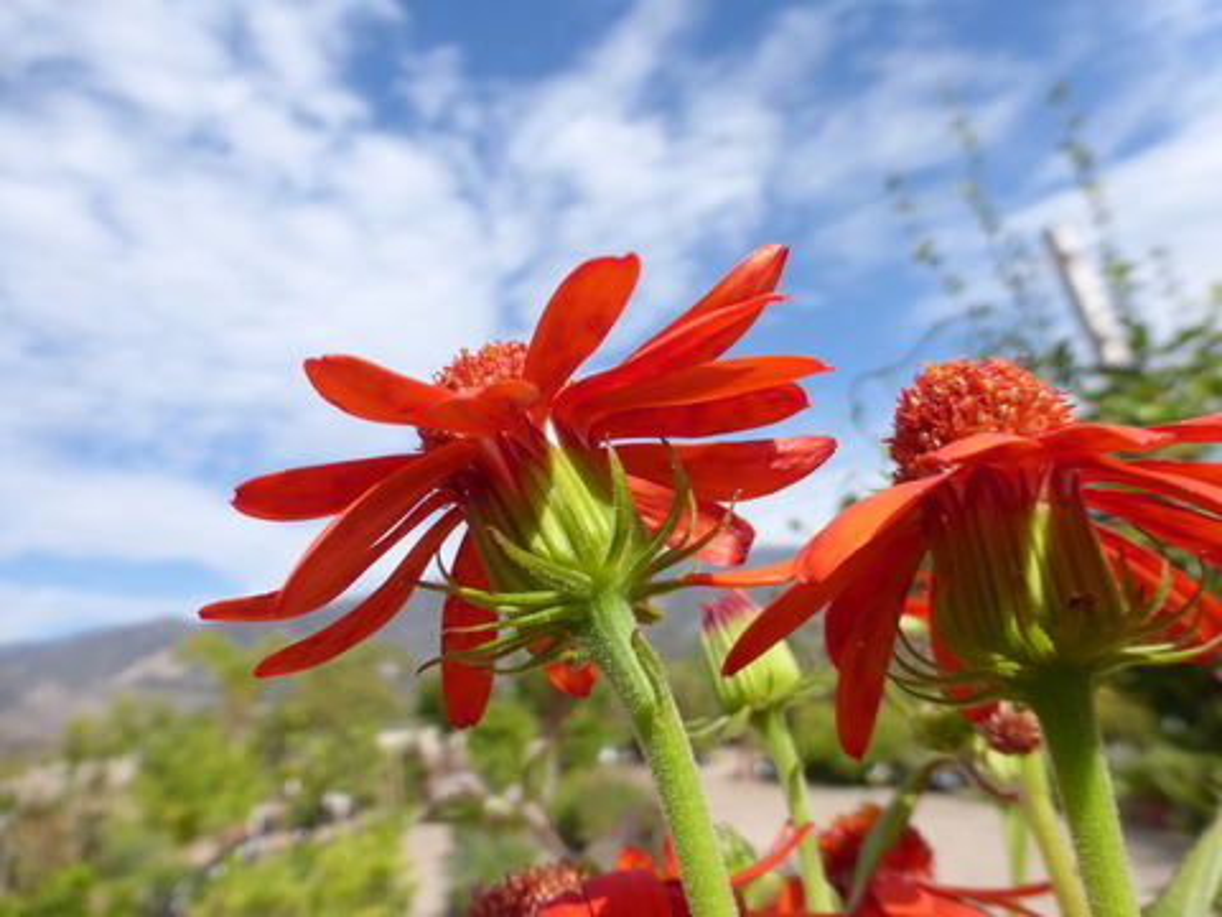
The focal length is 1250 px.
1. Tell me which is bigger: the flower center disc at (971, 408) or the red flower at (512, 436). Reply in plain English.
The red flower comes out bigger.
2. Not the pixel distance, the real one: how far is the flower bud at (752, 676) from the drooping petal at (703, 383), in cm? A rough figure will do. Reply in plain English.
Best guess: 5 cm.
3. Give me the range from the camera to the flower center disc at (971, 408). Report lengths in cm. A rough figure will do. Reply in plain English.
I'd estimate 10 cm.
